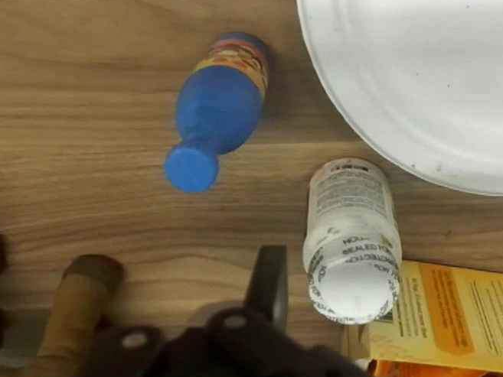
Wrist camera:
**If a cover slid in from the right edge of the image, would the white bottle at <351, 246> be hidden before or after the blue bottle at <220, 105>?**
Before

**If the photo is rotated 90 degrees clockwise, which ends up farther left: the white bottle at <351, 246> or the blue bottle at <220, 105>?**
The white bottle

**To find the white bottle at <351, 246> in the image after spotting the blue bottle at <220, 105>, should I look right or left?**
Right

